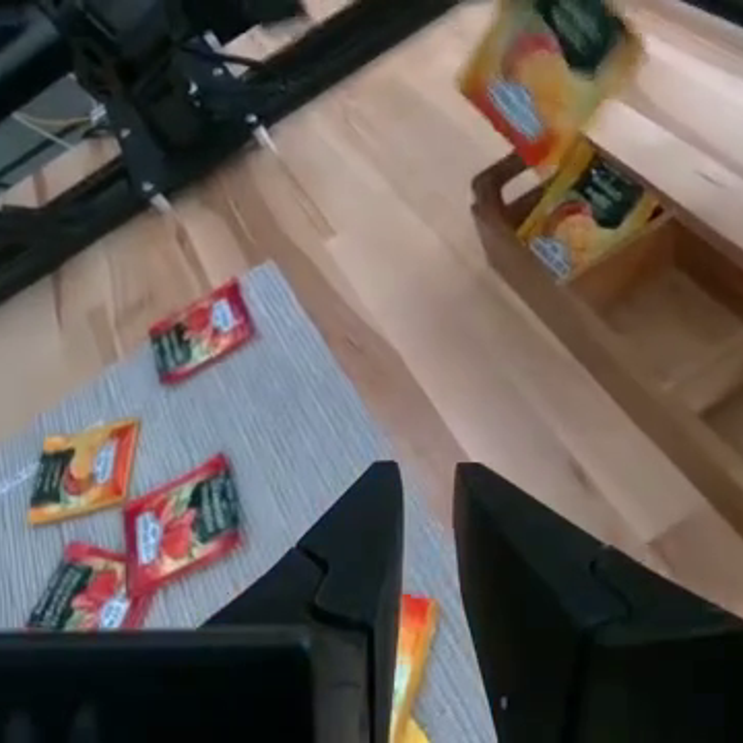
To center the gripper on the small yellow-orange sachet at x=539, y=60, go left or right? Right.
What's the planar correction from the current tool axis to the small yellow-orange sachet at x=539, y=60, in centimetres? 6.3 centimetres right, 8.2 centimetres up.
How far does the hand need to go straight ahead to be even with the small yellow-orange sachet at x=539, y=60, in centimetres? About 22.4 centimetres.
